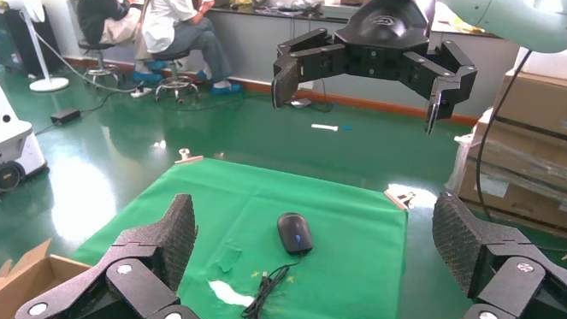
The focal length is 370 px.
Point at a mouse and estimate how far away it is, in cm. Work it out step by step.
Location: (294, 233)
Endpoints: (280, 237), (309, 229)
Size in pixels = sqrt((309 - 280)^2 + (237 - 229)^2) = 30 px
Physical size ≈ 5.8 cm
Depth = focal length * physical size / size in pixels = 370 * 5.8 / 30 = 71.5 cm
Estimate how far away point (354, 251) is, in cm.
72.0
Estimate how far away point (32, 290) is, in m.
0.560
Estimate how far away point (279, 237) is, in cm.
74.2
